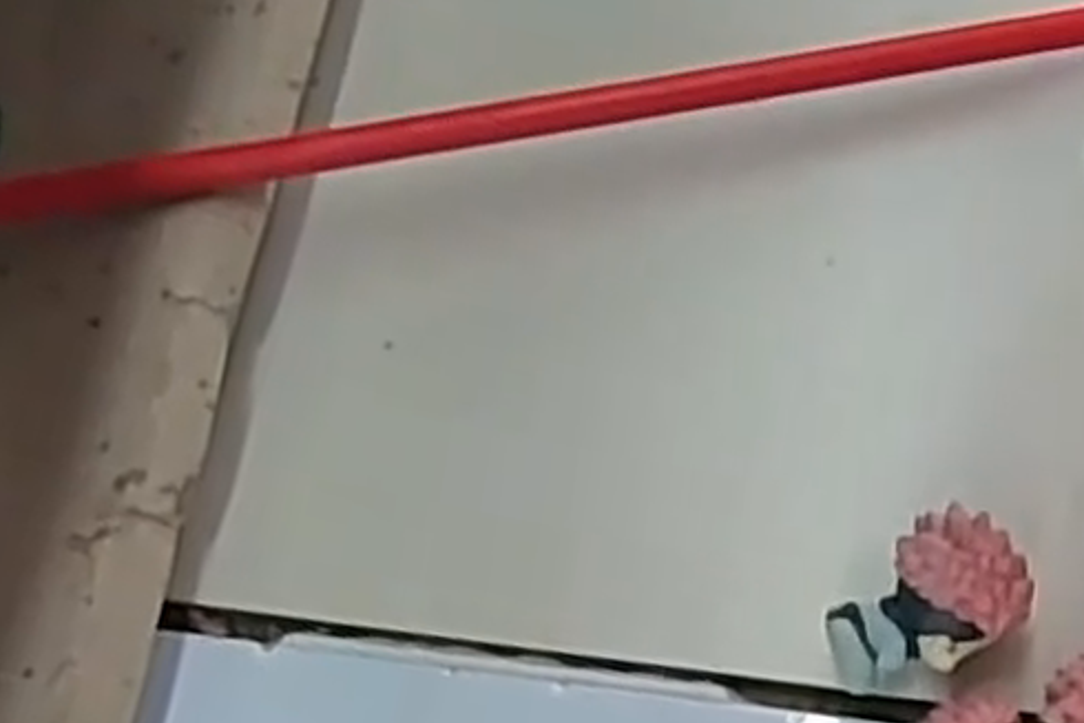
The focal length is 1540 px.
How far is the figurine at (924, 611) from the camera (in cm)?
21.4
